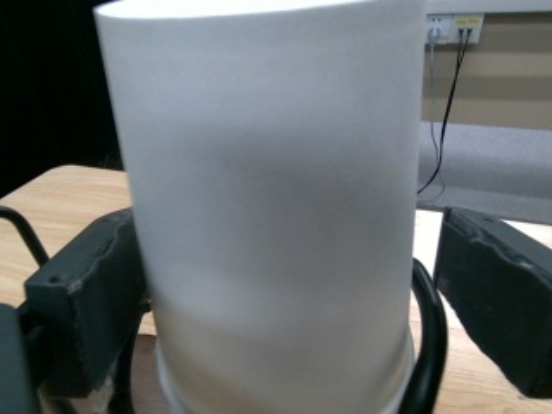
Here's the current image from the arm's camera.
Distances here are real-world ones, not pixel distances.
Input: For the log: distance between the spot at pixel (144, 147) and the spot at pixel (213, 226)? Answer in a sentence.
Output: A straight line from the spot at pixel (144, 147) to the spot at pixel (213, 226) would be 0.7in long.
Input: What's the distance to the spot at pixel (473, 19) from the camera position? Answer in a sentence.
Output: The spot at pixel (473, 19) sits 45.2in from the camera.
Input: the spot at pixel (476, 385) further from lens than the spot at pixel (511, 85)
Output: nope
Input: Depth-wise, which is further back, the spot at pixel (497, 56) or the spot at pixel (213, 226)? Answer in a sentence.
Output: Comparing how far the spot at pixel (497, 56) and the spot at pixel (213, 226) are from the camera, the farther is the spot at pixel (497, 56).
Input: Please estimate how far the spot at pixel (497, 56) lies from the spot at pixel (473, 19). Answer in a sentence.
Output: The straight-line distance between the spot at pixel (497, 56) and the spot at pixel (473, 19) is 5.3in.
